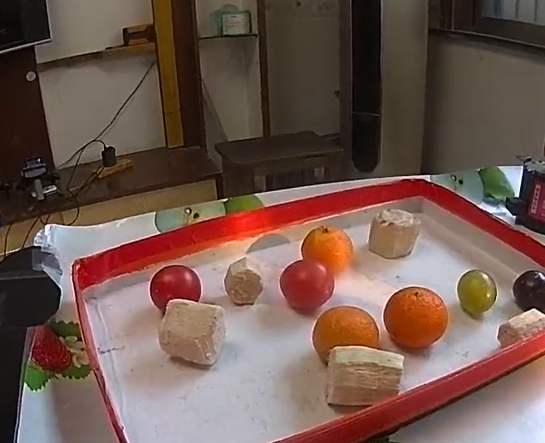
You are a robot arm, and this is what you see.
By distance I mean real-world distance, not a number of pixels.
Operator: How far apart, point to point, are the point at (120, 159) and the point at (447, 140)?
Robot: 1.40 meters
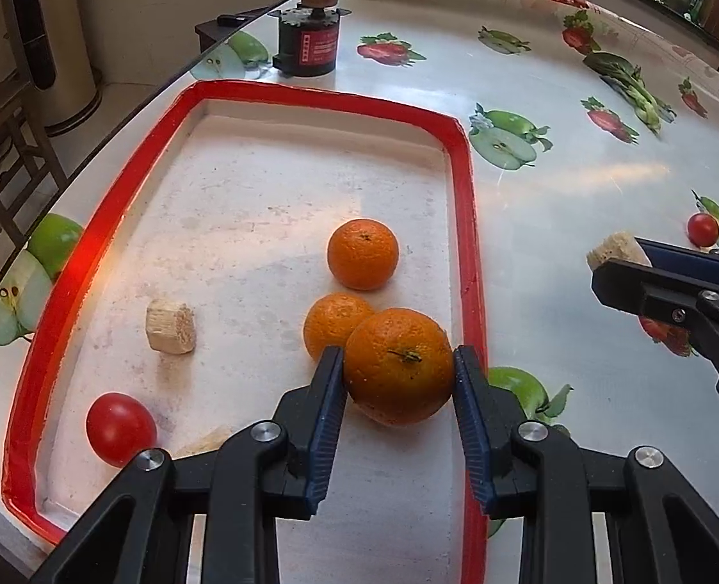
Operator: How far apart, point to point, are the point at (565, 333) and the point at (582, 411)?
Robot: 0.05 meters
